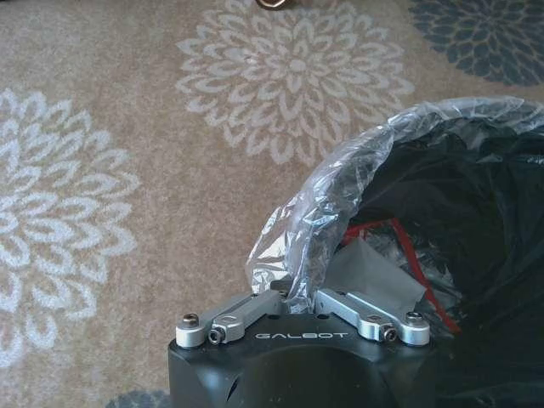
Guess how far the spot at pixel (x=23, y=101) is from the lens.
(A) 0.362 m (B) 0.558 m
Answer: (B)
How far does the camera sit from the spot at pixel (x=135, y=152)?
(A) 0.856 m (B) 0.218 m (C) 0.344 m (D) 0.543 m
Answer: (D)
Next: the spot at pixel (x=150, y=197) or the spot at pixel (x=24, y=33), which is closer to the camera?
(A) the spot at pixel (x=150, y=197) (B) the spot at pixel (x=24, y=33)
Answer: (A)
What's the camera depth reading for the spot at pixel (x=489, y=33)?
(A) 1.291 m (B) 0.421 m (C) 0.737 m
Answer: (C)
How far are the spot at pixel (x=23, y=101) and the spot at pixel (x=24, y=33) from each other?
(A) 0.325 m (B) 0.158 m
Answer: (B)
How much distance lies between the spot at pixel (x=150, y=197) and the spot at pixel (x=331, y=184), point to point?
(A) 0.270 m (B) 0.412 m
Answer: (B)
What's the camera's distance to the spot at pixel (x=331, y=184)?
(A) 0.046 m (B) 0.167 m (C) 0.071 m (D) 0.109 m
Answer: (B)
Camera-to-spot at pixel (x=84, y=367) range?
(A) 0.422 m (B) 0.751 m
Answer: (A)
